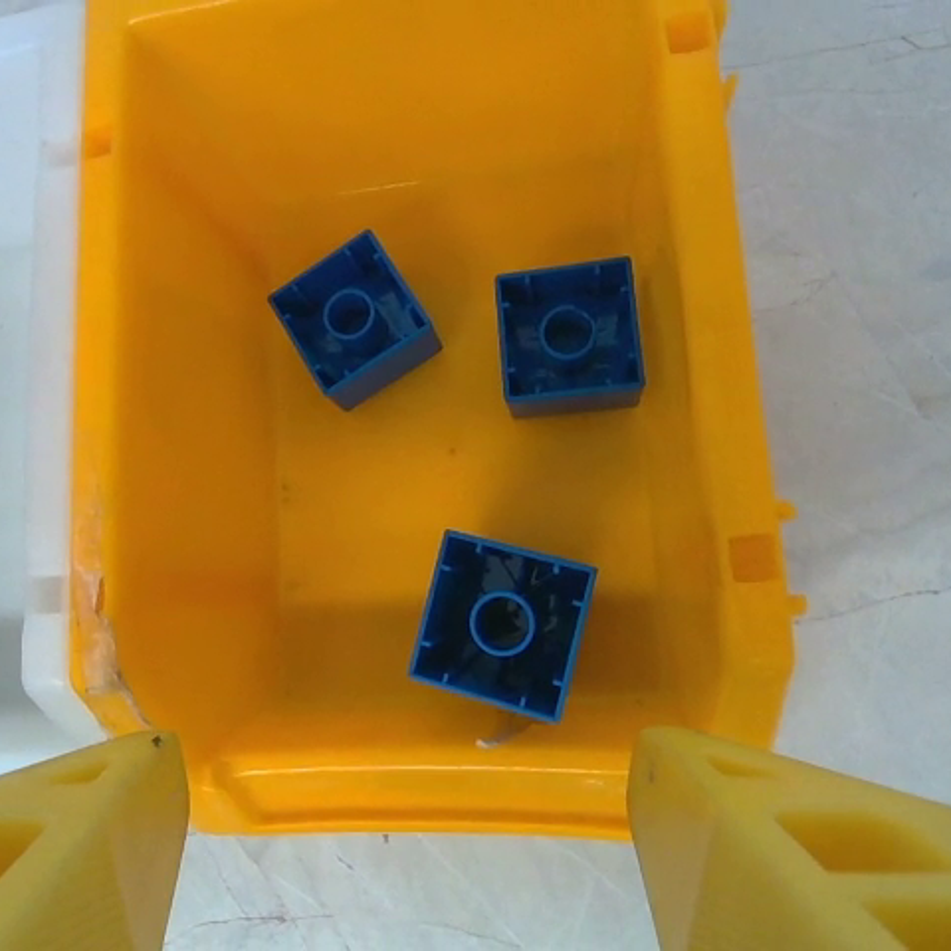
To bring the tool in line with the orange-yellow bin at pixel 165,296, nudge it left.
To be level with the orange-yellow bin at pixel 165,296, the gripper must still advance 9.9 centimetres.
